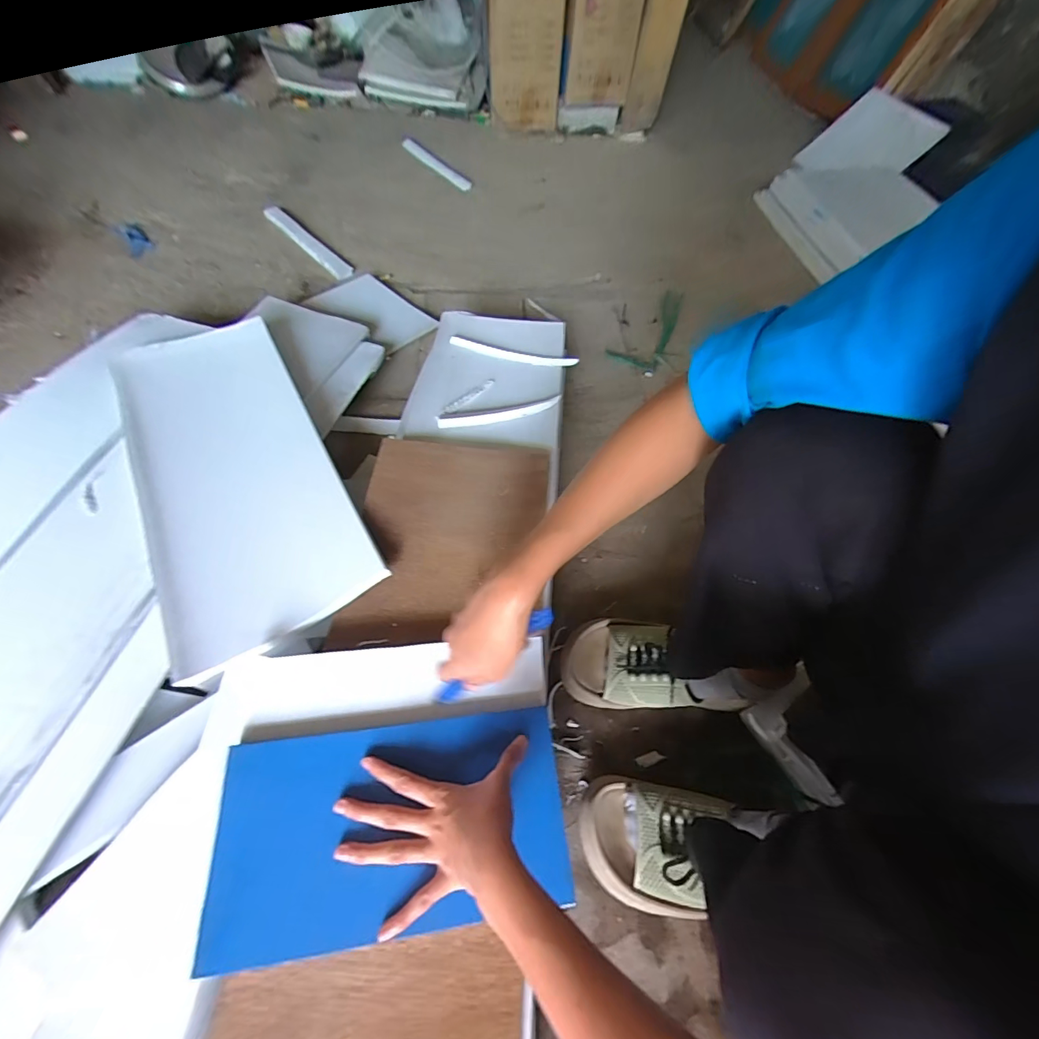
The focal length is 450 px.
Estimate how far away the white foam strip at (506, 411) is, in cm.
65.7
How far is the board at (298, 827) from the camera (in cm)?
37.7
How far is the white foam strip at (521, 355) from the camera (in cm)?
72.8
